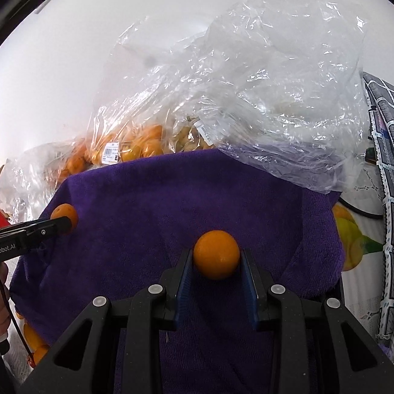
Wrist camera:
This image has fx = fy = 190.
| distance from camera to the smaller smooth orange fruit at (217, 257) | 4.2 inches. |
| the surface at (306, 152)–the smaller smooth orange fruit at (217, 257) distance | 4.3 inches. |
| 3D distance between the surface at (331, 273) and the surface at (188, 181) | 5.9 inches. |
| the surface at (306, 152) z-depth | 5.1 inches. |
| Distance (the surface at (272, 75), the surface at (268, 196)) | 4.8 inches. |
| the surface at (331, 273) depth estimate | 2.9 inches. |
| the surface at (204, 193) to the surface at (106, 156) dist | 8.2 inches. |
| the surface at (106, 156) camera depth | 11.4 inches. |
